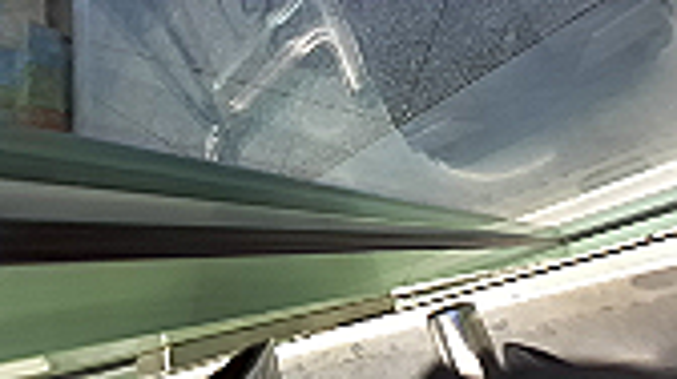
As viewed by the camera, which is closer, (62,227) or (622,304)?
(62,227)

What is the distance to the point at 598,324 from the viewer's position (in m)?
0.92

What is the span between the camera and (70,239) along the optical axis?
0.329ft

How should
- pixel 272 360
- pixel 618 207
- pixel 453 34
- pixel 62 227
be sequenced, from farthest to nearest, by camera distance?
pixel 453 34
pixel 618 207
pixel 272 360
pixel 62 227

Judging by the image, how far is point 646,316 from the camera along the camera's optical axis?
863mm

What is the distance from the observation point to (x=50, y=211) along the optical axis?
98 mm

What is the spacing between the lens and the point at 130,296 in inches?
4.13

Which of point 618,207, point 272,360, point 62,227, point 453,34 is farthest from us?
point 453,34

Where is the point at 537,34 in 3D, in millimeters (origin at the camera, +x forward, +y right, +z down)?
(920, 505, -393)

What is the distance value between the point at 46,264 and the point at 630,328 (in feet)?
3.78

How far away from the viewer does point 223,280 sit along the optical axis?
145 mm

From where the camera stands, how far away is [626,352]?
0.88 meters

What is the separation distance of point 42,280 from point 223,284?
0.206ft

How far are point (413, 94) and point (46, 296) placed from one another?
0.99 m

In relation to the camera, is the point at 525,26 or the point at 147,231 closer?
the point at 147,231

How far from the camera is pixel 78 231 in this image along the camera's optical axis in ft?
0.34

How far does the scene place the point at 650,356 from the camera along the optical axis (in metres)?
0.84

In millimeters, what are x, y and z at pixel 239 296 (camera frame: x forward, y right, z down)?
(145, -39, 42)

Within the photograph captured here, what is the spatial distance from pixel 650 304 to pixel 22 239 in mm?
1151

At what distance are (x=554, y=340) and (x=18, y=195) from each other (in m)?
1.18

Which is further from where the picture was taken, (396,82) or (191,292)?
(396,82)

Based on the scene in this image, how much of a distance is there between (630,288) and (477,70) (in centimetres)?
65.6

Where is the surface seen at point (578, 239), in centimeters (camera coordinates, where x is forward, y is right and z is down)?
(79.0, 52.1, 10.9)
